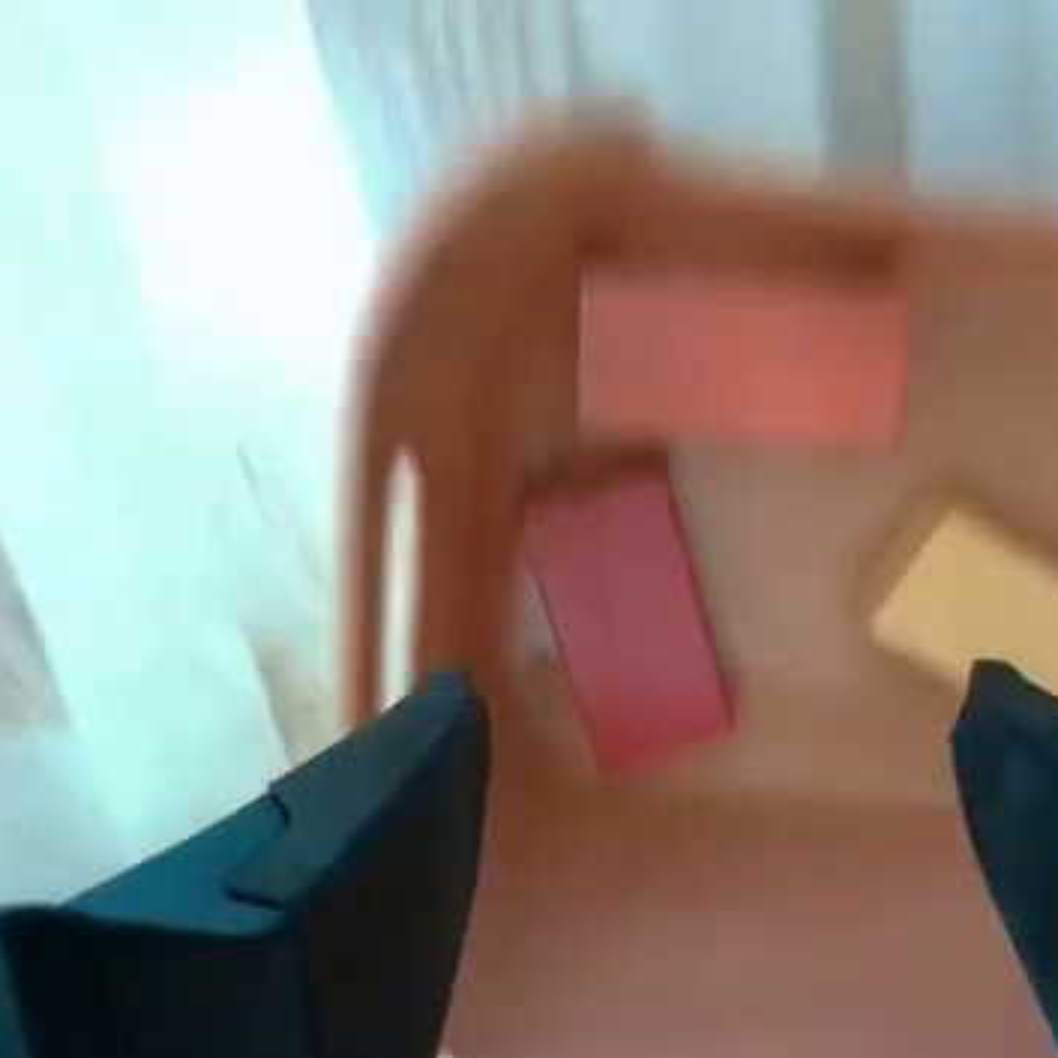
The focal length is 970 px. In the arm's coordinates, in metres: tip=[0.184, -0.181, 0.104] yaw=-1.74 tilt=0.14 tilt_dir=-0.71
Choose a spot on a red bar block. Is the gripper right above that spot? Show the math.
Red bar block: at (609, 558)
Spot straight below the gripper: (649, 542)
Error right in the image ≈ -0.008 m
Error up in the image ≈ -0.003 m
Image right, in the arm's axes = (cos(yaw), sin(yaw)) = (cos(-1.74), sin(-1.74)) = (-0.168, -0.986)
Image up, in the arm's axes = (-sin(yaw), cos(yaw)) = (0.986, -0.168)
Move = error right · image right + error up · image up = -0.008 · (-0.168, -0.986) + (-0.003) · (0.986, -0.168) = (-0.002, 0.008) m
Goal = tip + move = (0.184, -0.181) + (-0.002, 0.008) = (0.182, -0.173) m
Length of the move = √((-0.002)² + 0.008²) = 0.008 m
Lined up (within 0.02 m)? 0.008 < 0.02, so yes
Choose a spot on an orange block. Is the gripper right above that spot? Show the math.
Orange block: at (723, 358)
Spot straight below the gripper: (649, 542)
Error right in the image ≈ 0.014 m
Error up in the image ≈ 0.037 m
Image right, in the arm's axes = (cos(yaw), sin(yaw)) = (cos(-1.74), sin(-1.74)) = (-0.168, -0.986)
Image up, in the arm's axes = (-sin(yaw), cos(yaw)) = (0.986, -0.168)
Move = error right · image right + error up · image up = 0.014 · (-0.168, -0.986) + 0.037 · (0.986, -0.168) = (0.034, -0.020) m
Goal = tip + move = (0.184, -0.181) + (0.034, -0.020) = (0.218, -0.201) m
Length of the move = √(0.034² + (-0.020)²) = 0.039 m
Lined up (within 0.02 m)? 0.039 ≥ 0.02, so no
